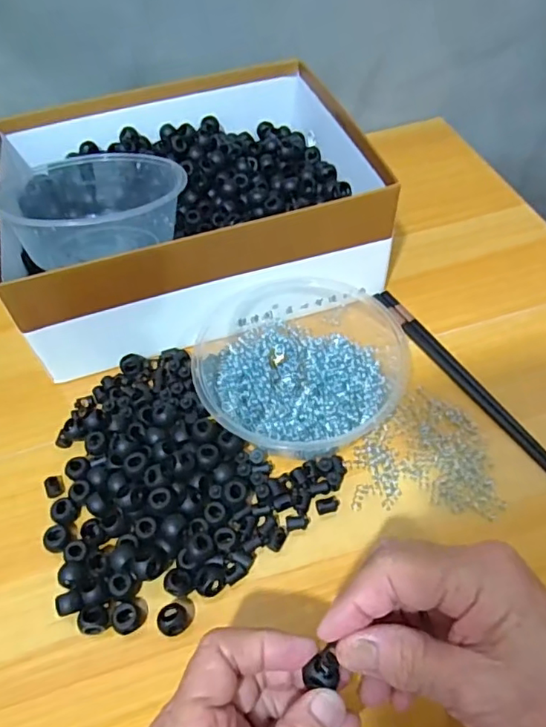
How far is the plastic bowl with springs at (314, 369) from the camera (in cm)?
41.2
